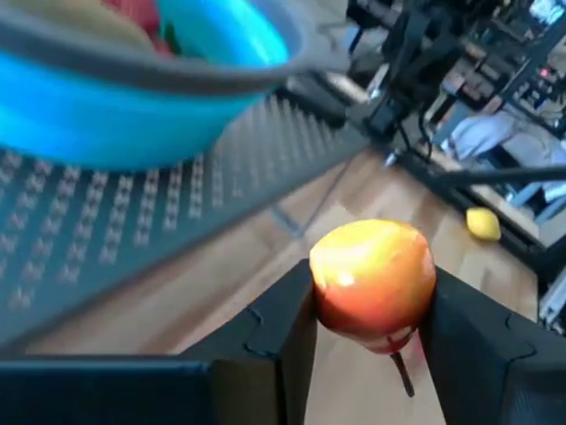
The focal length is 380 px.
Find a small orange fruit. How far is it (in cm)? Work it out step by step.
Location: (372, 261)
Opposite edges: (365, 221), (386, 353)
Size in pixels = √((386 - 365)² + (353 - 221)²) = 134 px
Real size ≈ 3.2 cm
Distance from the camera = focal length × real size / size in pixels = 380 × 3.2 / 134 = 9.1 cm
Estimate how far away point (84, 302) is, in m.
0.142
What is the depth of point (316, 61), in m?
0.198
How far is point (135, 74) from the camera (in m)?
0.123
